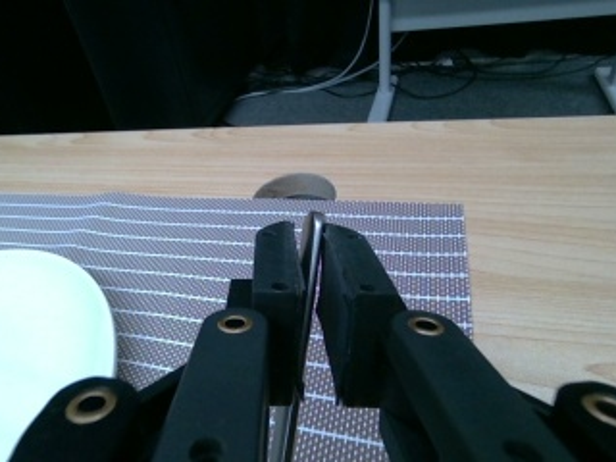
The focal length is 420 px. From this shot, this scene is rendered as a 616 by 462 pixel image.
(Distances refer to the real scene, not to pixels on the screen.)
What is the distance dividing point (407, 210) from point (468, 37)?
1810mm

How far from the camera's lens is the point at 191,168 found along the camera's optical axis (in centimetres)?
29.0

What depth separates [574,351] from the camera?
0.161 m

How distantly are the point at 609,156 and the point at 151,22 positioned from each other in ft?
4.329

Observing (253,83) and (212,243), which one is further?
(253,83)

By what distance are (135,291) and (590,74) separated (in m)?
1.835

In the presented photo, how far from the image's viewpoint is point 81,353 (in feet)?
0.561

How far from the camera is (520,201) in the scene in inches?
8.77

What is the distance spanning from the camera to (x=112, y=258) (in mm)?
229

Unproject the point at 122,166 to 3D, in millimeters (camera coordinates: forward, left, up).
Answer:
(306, 141, 49)

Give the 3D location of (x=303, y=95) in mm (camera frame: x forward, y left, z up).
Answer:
(1784, 24, 578)

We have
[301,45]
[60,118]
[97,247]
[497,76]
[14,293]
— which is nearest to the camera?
[14,293]

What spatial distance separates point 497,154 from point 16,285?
10.90 inches

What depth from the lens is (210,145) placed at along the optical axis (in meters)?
0.310

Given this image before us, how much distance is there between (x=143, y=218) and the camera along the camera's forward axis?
254mm

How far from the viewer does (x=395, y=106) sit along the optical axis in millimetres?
1589

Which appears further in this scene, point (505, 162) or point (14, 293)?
point (505, 162)
